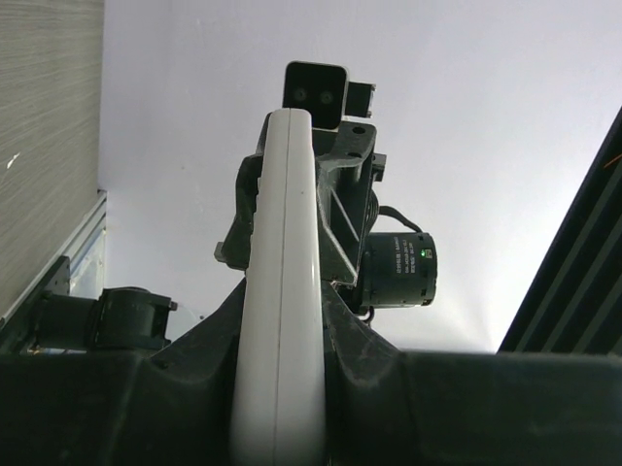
For the remote control at (279, 243) versus point (525, 345), closer to the camera is the remote control at (279, 243).
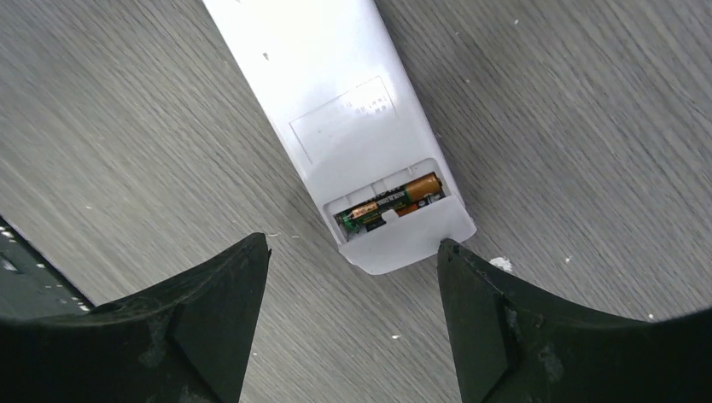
For point (496, 108) versus point (83, 198), closer to the camera is point (496, 108).
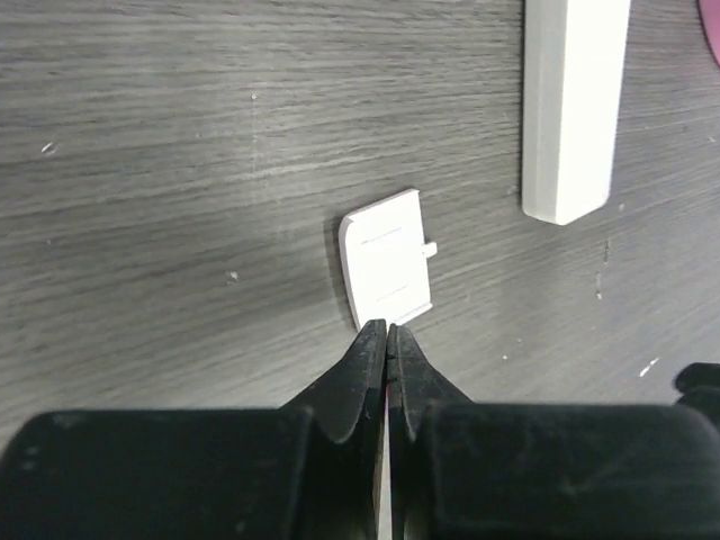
For point (335, 350) versus point (144, 251), closer to the camera is point (144, 251).
